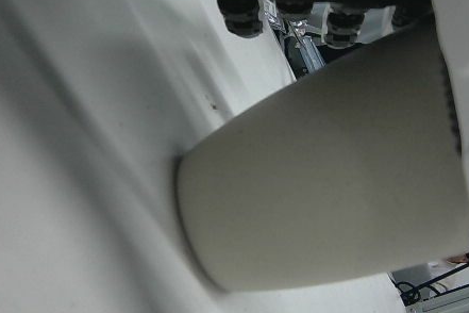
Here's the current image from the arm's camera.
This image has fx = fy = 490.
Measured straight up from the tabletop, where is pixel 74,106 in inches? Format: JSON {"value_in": 0.0}
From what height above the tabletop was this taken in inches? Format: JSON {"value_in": 2.8}
